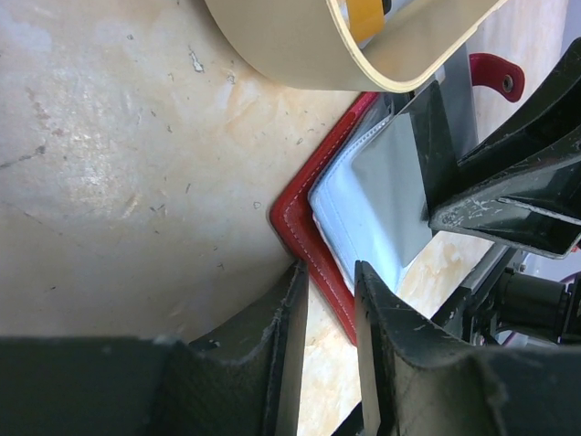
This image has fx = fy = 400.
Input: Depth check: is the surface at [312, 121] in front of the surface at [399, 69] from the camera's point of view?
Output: No
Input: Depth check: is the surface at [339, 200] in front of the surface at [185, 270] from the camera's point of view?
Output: No
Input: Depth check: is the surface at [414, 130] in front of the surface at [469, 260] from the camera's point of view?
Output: Yes
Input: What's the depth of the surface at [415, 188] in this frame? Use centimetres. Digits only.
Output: 18.4
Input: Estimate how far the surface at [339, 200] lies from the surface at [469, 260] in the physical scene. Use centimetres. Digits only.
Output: 23.2
